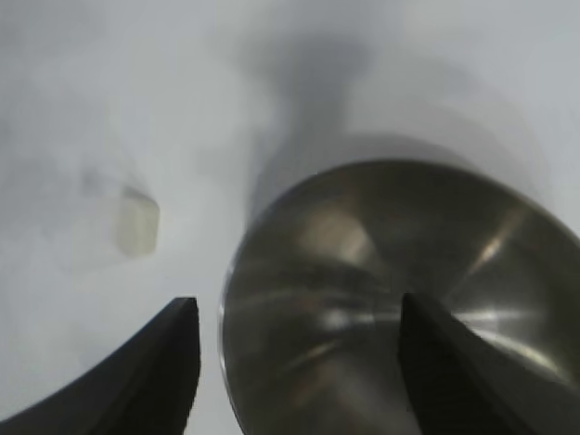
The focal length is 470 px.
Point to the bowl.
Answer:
(390,237)

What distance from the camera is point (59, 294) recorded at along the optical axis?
1.256 ft

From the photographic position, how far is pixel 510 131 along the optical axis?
0.275m

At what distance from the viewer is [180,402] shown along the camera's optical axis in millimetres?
105

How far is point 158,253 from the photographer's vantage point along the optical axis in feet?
1.157

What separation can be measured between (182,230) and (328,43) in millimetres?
169

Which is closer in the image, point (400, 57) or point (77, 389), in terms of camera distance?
point (77, 389)

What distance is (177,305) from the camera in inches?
4.43

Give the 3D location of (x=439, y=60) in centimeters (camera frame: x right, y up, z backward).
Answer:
(9.2, 9.6, -29.2)

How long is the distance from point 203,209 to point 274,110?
8.8 centimetres

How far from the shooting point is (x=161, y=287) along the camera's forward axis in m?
0.349

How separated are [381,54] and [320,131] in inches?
2.48

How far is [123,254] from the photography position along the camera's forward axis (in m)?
0.357

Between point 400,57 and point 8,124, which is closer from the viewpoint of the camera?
point 400,57

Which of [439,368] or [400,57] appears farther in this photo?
[400,57]

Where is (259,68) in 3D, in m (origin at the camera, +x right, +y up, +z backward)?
(-0.022, 0.109, -0.345)

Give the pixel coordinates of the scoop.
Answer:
[137, 224]

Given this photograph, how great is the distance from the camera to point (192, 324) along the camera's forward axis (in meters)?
0.114

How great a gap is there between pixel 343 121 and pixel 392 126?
1.30 inches
